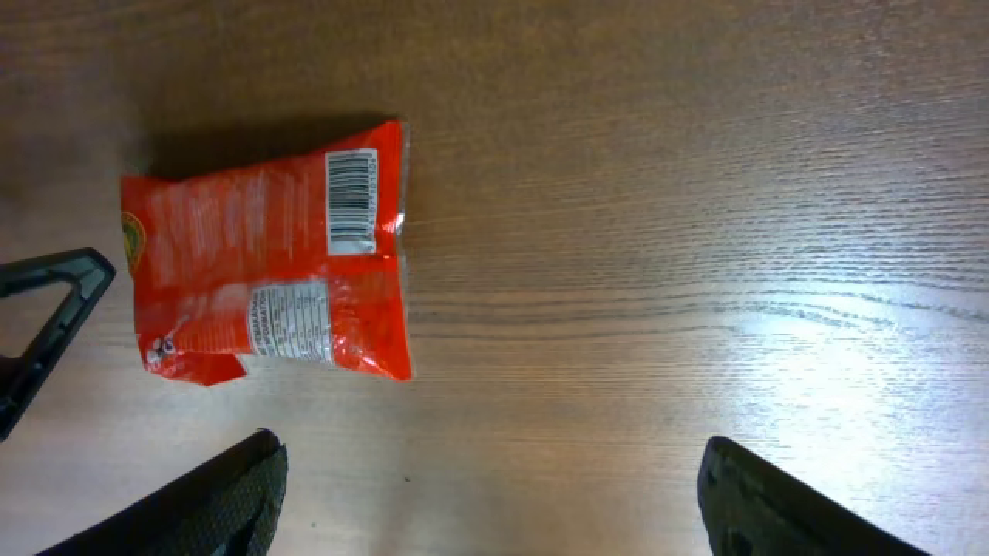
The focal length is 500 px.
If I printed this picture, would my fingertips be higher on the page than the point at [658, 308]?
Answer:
No.
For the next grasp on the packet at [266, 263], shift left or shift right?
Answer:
Going by the photo, left.
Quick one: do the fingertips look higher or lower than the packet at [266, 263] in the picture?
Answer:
In the picture, the fingertips appear lower than the packet at [266, 263].
